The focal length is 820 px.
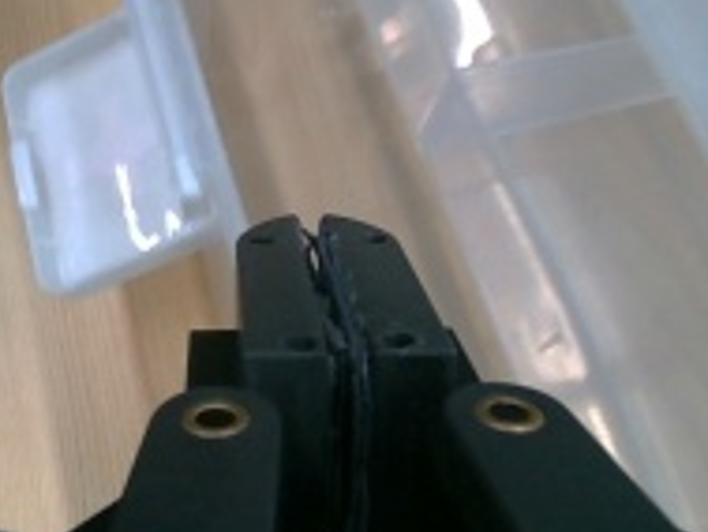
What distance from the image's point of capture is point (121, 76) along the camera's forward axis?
207mm

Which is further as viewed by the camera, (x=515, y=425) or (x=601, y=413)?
(x=601, y=413)

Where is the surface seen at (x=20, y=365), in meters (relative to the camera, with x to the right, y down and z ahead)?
(-0.105, 0.031, 0.246)

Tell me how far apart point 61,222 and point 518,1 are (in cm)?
20.4

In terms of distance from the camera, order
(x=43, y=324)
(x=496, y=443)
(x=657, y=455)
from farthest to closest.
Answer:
1. (x=657, y=455)
2. (x=43, y=324)
3. (x=496, y=443)

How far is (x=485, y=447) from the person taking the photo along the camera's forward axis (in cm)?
6.8

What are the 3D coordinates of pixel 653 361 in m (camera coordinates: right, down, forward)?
(0.097, 0.031, 0.287)

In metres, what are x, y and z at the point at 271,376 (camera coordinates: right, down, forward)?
(-0.008, 0.011, 0.079)

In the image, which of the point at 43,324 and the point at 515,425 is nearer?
the point at 515,425

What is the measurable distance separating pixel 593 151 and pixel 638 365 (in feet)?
0.256

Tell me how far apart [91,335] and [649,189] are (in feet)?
0.665

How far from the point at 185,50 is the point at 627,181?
0.184 m

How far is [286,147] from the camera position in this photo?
11.20 inches

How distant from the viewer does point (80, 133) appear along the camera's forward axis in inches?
8.16

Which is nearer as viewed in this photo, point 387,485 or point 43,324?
point 387,485

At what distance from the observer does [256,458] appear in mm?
65

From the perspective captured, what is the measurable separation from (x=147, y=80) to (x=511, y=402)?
5.26 inches

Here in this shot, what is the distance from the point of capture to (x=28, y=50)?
0.947ft

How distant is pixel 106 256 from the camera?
0.625ft

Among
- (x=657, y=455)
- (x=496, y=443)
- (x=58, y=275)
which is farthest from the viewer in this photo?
(x=657, y=455)

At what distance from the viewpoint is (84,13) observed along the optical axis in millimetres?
300

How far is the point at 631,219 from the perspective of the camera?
303mm

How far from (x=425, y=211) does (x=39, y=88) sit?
0.434 feet
